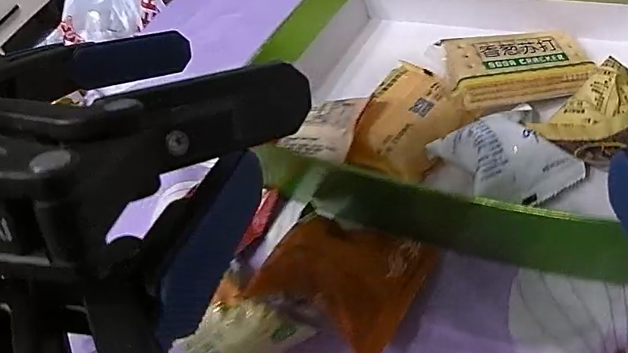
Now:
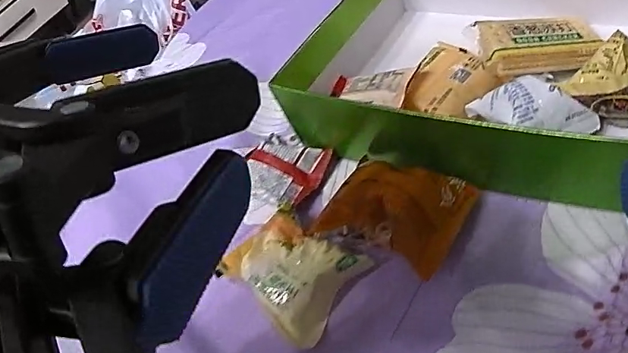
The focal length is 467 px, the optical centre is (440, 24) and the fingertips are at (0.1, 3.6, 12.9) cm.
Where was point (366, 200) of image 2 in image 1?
[299, 272]
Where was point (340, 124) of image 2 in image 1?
[285, 163]
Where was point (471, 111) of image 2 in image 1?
[431, 153]
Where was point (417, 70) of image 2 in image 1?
[371, 99]
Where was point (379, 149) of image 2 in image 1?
[328, 192]
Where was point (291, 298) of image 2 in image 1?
out of view
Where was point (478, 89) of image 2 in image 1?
[440, 125]
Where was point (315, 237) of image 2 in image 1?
[251, 300]
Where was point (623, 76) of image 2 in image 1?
[615, 118]
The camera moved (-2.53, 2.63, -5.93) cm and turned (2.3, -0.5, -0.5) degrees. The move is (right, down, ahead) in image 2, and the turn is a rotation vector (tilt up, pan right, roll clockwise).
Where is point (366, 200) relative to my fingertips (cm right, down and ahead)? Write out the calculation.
Match in image 1: (299, 272)
Lens distortion: too large to triangulate
Depth ≈ 25.0 cm
Right of the camera ≈ -4.2 cm
Down from the camera ≈ 10.1 cm
Offset = (right, down, depth) - fingertips = (-4.2, 10.1, 25.0) - (0.1, 3.6, 12.9) = (-4.3, 6.5, 12.1) cm
Would the fingertips close on that exact spot? no
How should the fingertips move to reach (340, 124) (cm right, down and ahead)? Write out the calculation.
Match in image 1: (285, 163)
Lens distortion: too large to triangulate
Depth ≈ 31.2 cm
Right of the camera ≈ -7.0 cm
Down from the camera ≈ 6.9 cm
Offset = (right, down, depth) - fingertips = (-7.0, 6.9, 31.2) - (0.1, 3.6, 12.9) = (-7.1, 3.3, 18.3) cm
Would the fingertips close on that exact spot? no
